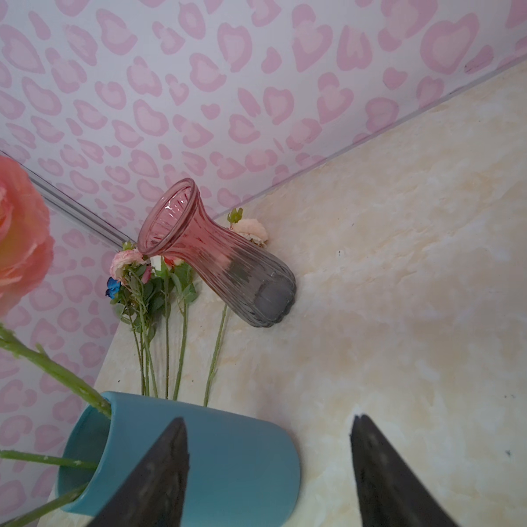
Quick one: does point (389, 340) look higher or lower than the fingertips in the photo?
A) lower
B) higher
B
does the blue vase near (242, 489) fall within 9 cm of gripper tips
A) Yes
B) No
B
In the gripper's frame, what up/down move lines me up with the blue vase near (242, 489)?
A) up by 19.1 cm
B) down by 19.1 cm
B
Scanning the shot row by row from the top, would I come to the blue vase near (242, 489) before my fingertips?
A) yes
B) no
B
